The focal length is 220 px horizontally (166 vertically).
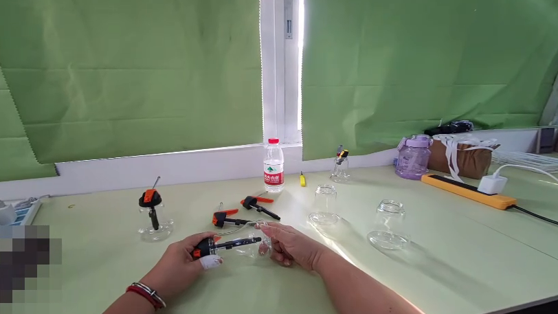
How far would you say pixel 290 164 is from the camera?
0.865m

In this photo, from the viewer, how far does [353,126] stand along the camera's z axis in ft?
2.851

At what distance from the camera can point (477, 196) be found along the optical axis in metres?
0.665

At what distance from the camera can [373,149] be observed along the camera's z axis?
3.065ft

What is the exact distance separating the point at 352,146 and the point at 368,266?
576 mm

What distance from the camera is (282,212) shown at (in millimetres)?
611

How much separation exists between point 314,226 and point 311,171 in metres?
0.370

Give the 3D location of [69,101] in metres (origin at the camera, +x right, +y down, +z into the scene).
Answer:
(-0.601, -0.209, 0.564)

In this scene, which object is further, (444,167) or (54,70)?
(444,167)

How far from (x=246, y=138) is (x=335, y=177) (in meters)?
0.370

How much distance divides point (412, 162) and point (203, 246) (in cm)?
78.5

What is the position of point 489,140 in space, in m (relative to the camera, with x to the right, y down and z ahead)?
(0.729, -0.080, 0.828)

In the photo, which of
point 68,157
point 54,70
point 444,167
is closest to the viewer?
point 54,70

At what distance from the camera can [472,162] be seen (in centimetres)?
84.5

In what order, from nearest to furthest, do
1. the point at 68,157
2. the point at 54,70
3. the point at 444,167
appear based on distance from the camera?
1. the point at 54,70
2. the point at 68,157
3. the point at 444,167

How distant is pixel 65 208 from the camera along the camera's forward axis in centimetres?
62.8

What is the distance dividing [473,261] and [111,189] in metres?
0.965

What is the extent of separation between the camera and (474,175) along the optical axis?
86.0cm

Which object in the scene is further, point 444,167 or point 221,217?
point 444,167

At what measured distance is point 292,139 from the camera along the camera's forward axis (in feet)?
2.923

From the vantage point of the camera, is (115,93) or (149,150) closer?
(115,93)

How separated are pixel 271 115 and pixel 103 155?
597 millimetres

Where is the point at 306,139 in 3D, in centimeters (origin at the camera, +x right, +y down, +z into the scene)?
(10.3, -9.1, 84.0)
